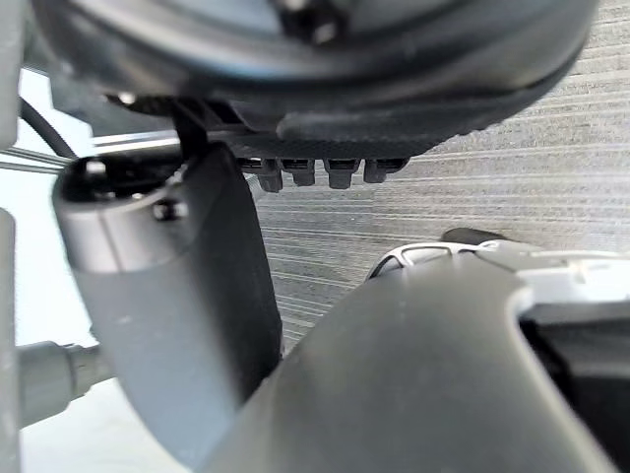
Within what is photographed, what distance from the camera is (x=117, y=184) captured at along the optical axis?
0.177 feet

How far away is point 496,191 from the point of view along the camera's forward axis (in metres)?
0.52

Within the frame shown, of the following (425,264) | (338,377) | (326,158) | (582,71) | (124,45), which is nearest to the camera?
(124,45)

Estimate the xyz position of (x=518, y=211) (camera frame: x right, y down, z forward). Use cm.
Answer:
(33.9, -5.0, 50.5)

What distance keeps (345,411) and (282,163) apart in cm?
8.1

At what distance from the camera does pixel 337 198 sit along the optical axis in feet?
2.23

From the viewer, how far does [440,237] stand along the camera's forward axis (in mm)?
570

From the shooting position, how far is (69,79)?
5.1 centimetres

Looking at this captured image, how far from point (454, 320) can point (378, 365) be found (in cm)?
2.6

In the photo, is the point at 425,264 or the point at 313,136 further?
the point at 425,264

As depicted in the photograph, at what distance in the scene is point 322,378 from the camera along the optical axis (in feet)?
0.23

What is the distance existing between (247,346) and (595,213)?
0.59m

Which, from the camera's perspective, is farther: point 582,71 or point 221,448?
point 582,71

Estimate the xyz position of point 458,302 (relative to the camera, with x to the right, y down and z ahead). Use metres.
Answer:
(0.041, 0.018, 0.087)

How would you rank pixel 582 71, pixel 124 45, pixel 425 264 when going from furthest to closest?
pixel 582 71
pixel 425 264
pixel 124 45

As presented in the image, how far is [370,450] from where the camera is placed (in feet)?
0.18

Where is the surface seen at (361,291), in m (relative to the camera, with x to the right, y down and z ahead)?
(0.015, 0.018, 0.107)

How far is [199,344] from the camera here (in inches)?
2.21

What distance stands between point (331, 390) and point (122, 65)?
0.07m

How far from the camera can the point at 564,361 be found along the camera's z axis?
60 mm

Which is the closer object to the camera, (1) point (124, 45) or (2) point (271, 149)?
(1) point (124, 45)

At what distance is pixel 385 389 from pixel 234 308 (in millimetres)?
36

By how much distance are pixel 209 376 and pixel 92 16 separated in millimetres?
62
